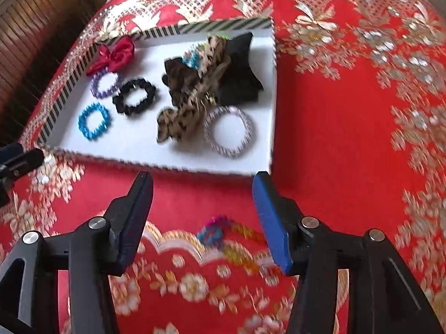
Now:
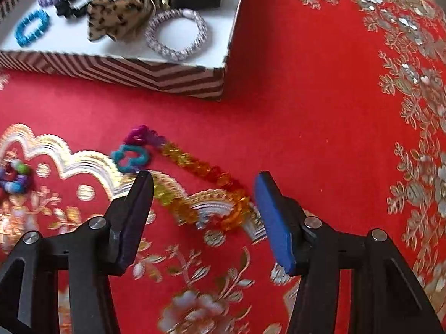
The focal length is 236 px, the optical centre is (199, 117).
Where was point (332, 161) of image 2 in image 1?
[351, 218]
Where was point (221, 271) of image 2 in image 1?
[277, 300]
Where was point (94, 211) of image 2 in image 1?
[186, 272]
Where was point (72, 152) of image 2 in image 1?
[162, 233]
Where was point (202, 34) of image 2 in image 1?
[248, 132]
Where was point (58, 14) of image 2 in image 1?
[118, 111]
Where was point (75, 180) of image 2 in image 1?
[168, 253]
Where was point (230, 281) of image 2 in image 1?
[283, 306]
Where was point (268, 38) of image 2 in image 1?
[299, 123]
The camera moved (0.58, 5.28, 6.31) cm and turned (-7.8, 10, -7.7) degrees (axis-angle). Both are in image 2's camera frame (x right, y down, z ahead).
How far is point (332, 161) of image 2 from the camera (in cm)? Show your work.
In image 1: (351, 218)
Lens distortion: too large to triangulate
Depth ≈ 13.9 cm
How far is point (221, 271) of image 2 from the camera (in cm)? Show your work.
In image 1: (277, 300)
Lens distortion: too large to triangulate
Depth ≈ 11.5 cm
